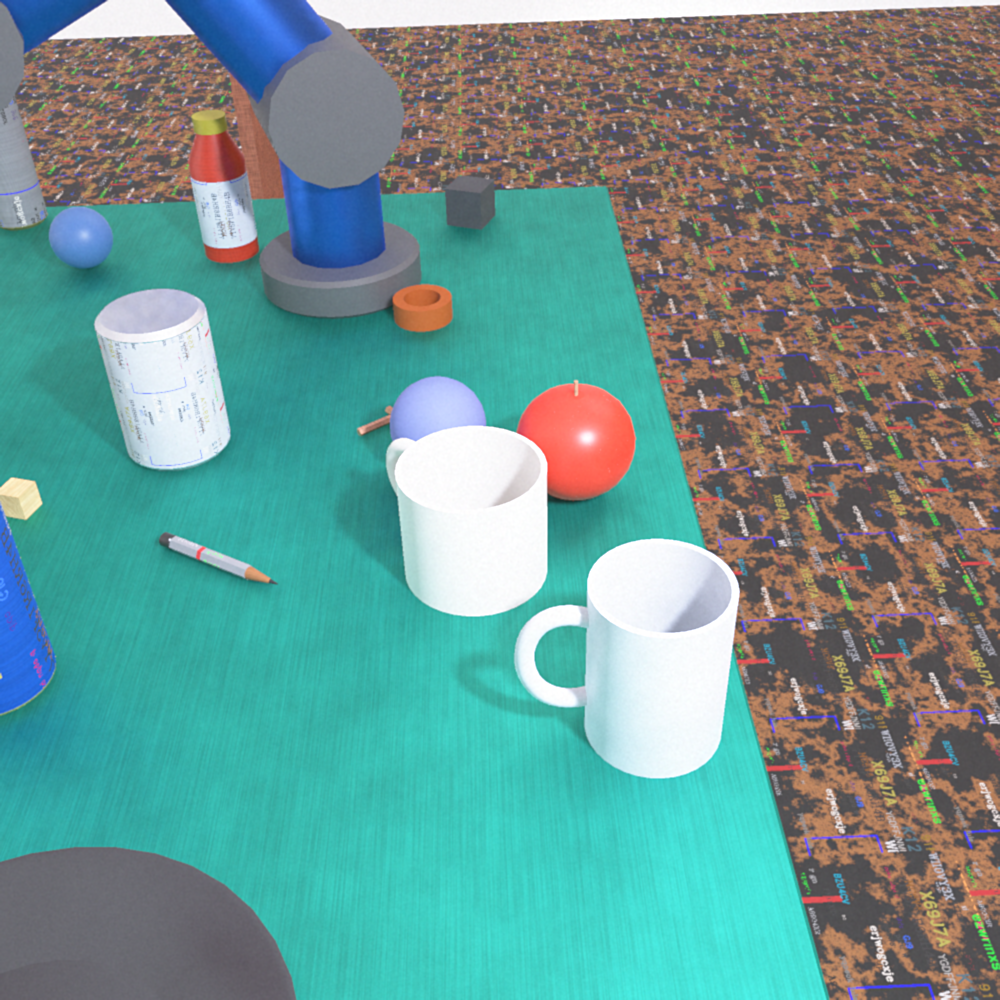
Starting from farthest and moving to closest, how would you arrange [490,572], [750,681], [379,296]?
[750,681]
[379,296]
[490,572]

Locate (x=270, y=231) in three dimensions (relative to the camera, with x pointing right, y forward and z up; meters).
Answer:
(-0.230, 1.159, 0.269)

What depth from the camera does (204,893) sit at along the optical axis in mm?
523

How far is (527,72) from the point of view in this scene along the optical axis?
14.506 ft

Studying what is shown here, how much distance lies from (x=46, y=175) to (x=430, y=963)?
368.8cm

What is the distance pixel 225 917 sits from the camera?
513 millimetres

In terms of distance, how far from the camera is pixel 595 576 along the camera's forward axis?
570 millimetres

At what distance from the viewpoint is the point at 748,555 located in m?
2.070

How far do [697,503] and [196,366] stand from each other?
5.017 feet

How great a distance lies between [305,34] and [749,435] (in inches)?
64.70

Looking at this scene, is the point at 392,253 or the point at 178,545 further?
the point at 392,253

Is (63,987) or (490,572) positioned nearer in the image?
(63,987)

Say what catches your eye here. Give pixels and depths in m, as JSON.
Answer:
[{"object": "ball", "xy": [81, 237], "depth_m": 1.063}, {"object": "hex key", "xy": [376, 423], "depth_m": 0.858}]

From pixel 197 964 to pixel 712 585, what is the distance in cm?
29.9

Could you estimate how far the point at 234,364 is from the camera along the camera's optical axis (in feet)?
3.101

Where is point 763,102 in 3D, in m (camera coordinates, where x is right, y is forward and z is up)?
(0.927, 4.063, 1.398)

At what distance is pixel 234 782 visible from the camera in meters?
0.596

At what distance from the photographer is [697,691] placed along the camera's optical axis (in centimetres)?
55.8
